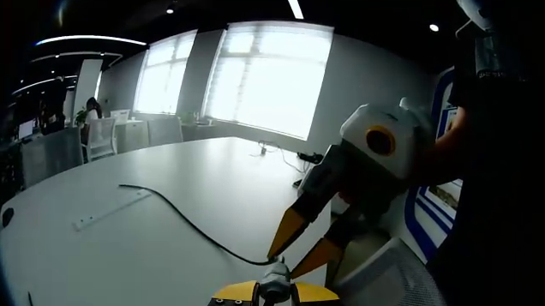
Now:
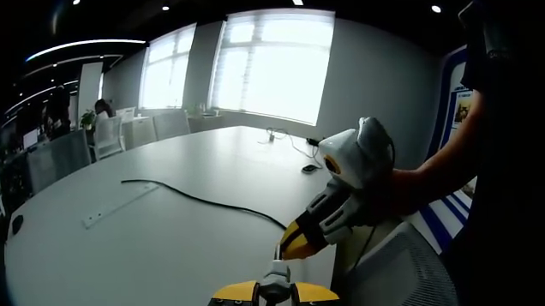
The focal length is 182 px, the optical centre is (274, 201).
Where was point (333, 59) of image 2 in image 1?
[329, 74]
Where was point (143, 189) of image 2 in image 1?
[135, 195]
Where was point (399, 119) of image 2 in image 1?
hidden
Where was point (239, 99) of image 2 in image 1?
[233, 110]
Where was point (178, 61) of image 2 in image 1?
[176, 67]
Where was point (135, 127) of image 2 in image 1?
[129, 130]
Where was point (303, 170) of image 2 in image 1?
[294, 184]
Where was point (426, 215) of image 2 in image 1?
[412, 229]
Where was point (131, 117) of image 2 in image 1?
[125, 120]
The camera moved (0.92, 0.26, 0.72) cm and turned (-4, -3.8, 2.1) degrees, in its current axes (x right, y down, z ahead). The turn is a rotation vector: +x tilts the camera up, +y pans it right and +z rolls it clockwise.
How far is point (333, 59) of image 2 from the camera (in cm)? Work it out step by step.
Match in image 1: (329, 74)
Lens distortion: too large to triangulate
Depth: about 161.1 cm
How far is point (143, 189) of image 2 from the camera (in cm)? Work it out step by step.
Match in image 1: (135, 195)
Lens distortion: too large to triangulate
Depth: about 49.4 cm
